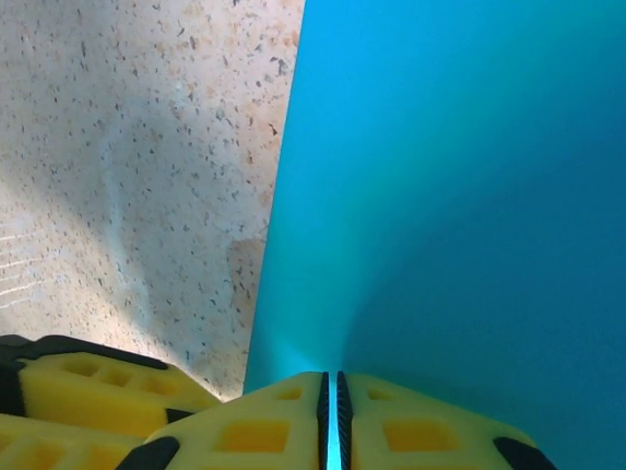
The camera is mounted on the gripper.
Work out how far pixel (61, 434) is from the camera's viewpoint. [cm] Leave out the unit.
9.3
From where this photo was taken, how far away is pixel (622, 235)? [cm] Leave out the unit.
6.0
Can you tell if pixel (73, 204) is closer to the camera than pixel (429, 34)? Reply YES or NO.
NO
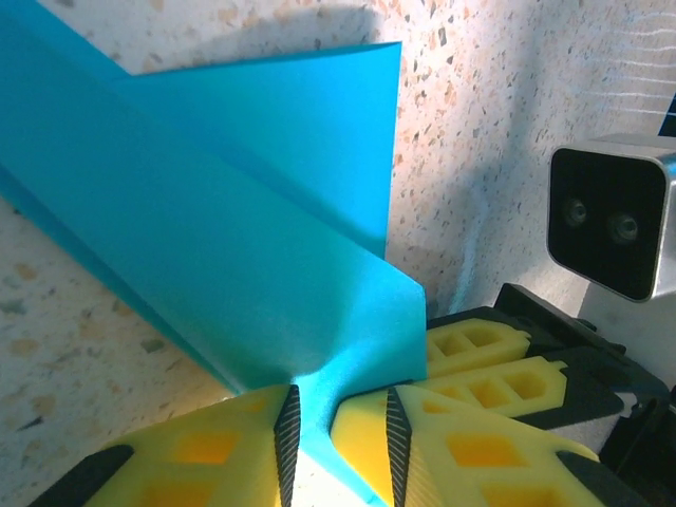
Work out how far pixel (646, 87) is from the camera's viewpoint. [cm] Leave out the unit.
32.0
From where this photo was taken, how far away is pixel (618, 130)? [cm] Leave out the unit.
29.8
Can you tell if pixel (232, 310) is closer to the camera than pixel (650, 268)? Reply YES or NO.
YES
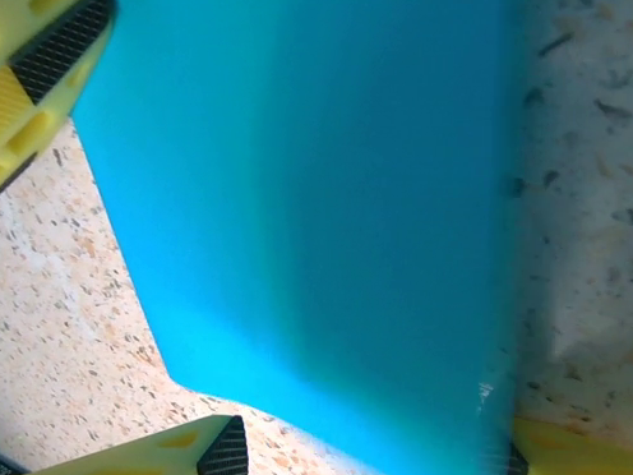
Work out how far pixel (530, 295) is from the camera's viewpoint. [cm] Leave out the unit.
7.3
From where this photo was taken, how far away is pixel (572, 436)? [cm] Leave out the unit.
7.4
Can you tell if pixel (532, 384) is closer to the camera than pixel (198, 240)? Reply YES or NO.
YES
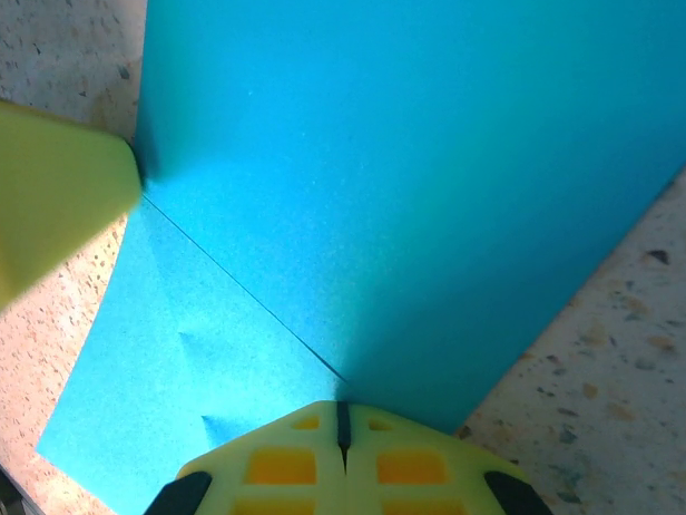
Work out how far pixel (381, 447) is from the camera's viewpoint. [cm] Leave out the unit.
6.9
From where this photo was taken, how far away is pixel (329, 172)? [cm] Leave out the unit.
7.7
Can you tell if pixel (517, 99) is closer to the camera than pixel (107, 502)? Reply YES or NO.
YES
